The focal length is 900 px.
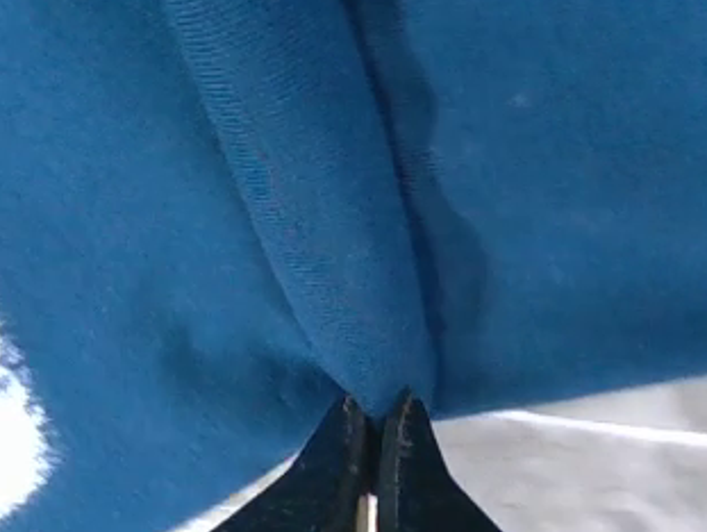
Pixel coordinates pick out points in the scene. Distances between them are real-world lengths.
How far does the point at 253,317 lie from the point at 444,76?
0.181 ft

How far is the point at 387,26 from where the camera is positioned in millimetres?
127

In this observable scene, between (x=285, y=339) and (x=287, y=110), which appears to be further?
(x=285, y=339)

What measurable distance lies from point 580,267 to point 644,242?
0.010 metres

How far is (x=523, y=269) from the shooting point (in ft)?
0.459

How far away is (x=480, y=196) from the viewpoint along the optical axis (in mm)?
136

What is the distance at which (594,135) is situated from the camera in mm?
128

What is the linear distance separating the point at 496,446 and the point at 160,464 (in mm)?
69

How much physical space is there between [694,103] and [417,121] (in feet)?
0.129

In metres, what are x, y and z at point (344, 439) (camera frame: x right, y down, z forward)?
(-0.001, 0.024, 0.122)

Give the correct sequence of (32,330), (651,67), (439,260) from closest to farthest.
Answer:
(651,67)
(439,260)
(32,330)

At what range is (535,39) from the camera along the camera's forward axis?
0.123m

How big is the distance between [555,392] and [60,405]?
0.099 meters

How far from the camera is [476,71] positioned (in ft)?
0.417

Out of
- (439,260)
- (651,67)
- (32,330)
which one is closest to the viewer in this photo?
(651,67)

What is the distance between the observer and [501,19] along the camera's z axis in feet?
0.404

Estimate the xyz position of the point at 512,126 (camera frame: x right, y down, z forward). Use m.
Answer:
(0.023, -0.020, 0.129)

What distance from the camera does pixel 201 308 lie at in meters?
0.161

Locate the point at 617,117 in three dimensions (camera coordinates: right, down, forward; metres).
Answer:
(0.037, -0.021, 0.126)

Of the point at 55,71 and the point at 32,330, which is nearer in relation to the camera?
the point at 55,71

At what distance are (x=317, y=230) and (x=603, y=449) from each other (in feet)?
0.213

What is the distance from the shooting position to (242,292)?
15.6 cm
